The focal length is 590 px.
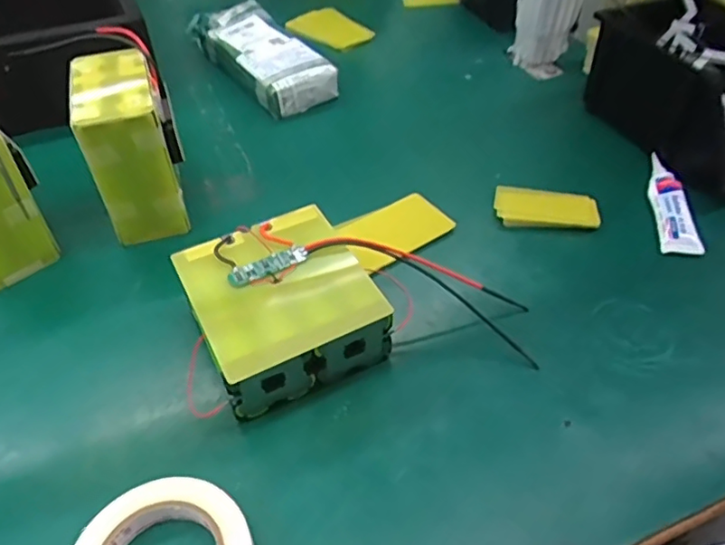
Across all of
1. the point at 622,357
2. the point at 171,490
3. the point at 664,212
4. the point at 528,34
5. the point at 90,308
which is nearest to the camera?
the point at 171,490

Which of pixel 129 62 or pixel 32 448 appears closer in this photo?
pixel 32 448

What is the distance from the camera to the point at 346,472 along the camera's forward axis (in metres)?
0.438

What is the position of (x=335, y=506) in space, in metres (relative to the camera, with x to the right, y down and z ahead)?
(-0.019, 0.166, 0.418)

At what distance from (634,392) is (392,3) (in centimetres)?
85.2

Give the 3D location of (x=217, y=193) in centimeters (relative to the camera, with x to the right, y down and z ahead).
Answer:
(-16.2, -8.9, 65.7)

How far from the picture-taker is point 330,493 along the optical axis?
1.395 ft

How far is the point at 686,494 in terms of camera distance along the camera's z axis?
413 mm

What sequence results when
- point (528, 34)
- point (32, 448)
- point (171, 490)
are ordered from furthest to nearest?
1. point (528, 34)
2. point (32, 448)
3. point (171, 490)

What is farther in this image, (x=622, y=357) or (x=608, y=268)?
(x=608, y=268)

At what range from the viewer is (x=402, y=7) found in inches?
41.07

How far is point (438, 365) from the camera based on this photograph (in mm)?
493

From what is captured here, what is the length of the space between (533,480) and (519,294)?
17.5 centimetres

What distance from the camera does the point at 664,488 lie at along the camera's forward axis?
41.5cm

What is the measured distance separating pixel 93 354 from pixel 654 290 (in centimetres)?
51.5

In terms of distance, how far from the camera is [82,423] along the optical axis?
46.8 centimetres

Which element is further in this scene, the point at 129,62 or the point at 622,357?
the point at 129,62

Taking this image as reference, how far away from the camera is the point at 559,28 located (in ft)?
2.589

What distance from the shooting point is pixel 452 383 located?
1.572ft

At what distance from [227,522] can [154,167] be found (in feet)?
1.082

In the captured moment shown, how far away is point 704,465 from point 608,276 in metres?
0.194

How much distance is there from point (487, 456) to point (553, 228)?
0.275m

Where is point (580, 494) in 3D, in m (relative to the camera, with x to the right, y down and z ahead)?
(0.154, 0.157, 0.415)
